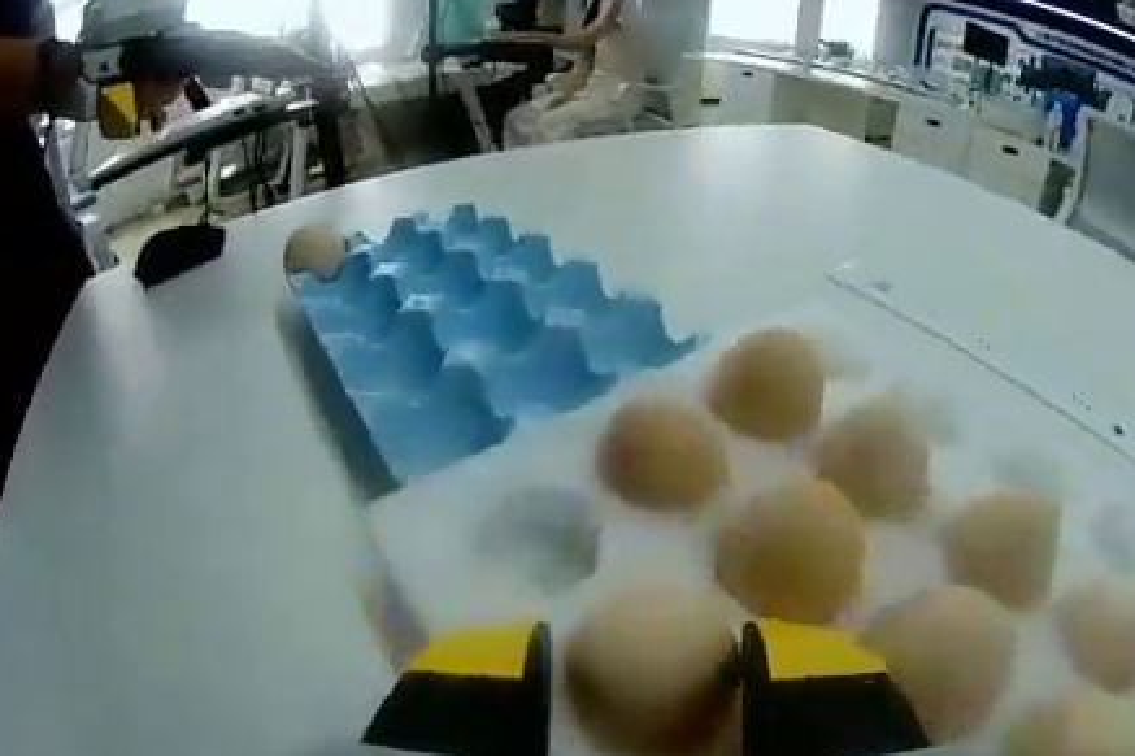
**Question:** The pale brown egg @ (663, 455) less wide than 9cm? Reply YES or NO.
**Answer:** YES

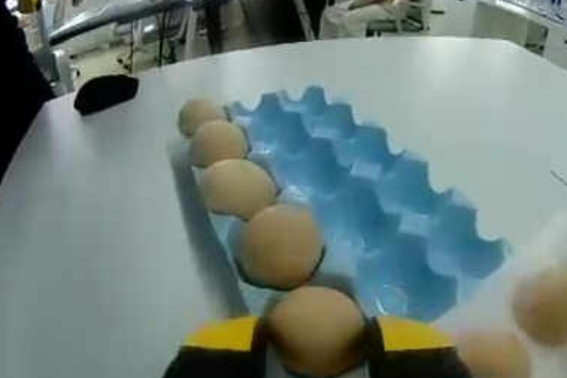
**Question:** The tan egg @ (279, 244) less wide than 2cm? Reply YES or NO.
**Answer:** NO

